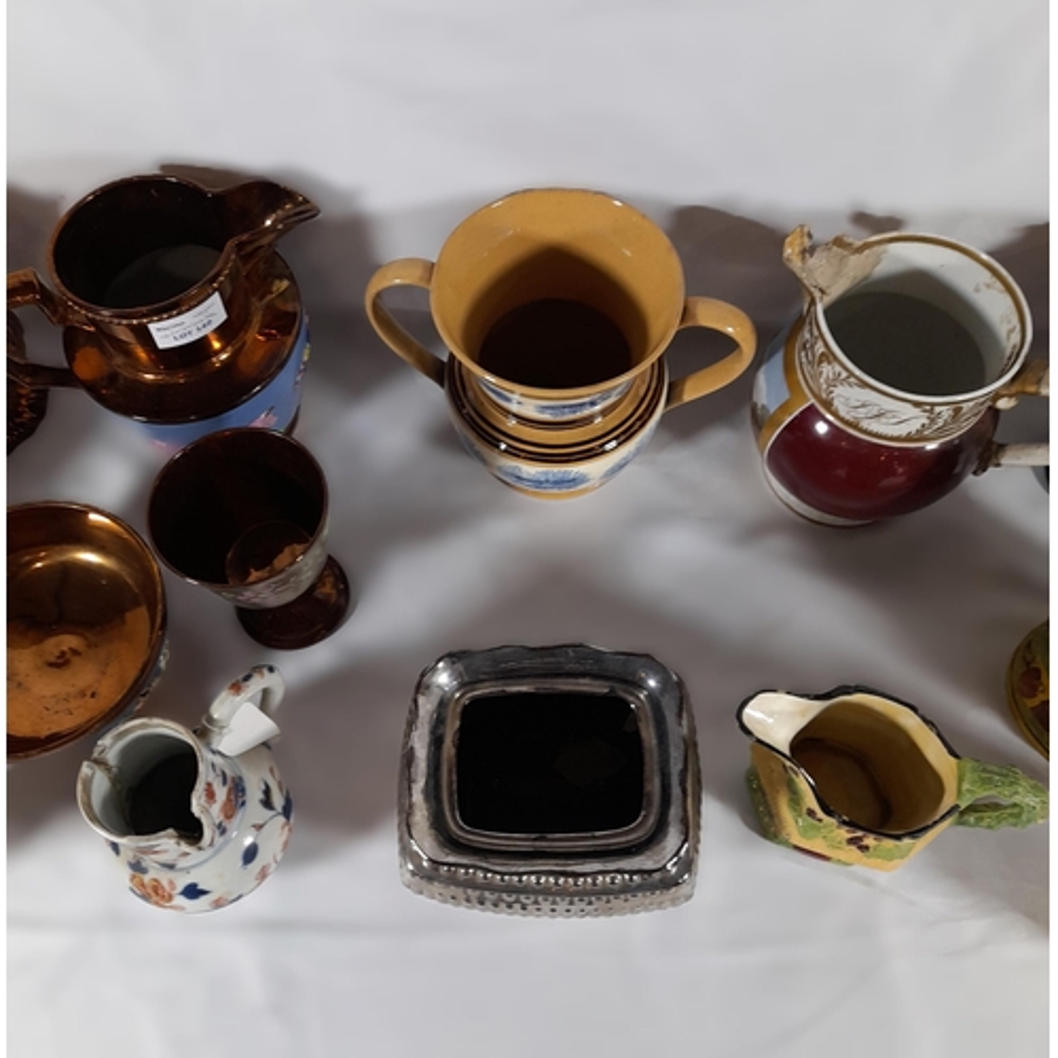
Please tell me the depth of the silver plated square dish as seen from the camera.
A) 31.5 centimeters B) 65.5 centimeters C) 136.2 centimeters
B) 65.5 centimeters
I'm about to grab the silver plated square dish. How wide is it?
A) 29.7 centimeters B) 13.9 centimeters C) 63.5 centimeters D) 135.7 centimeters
B) 13.9 centimeters
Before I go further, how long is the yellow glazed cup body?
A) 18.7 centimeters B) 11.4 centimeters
A) 18.7 centimeters
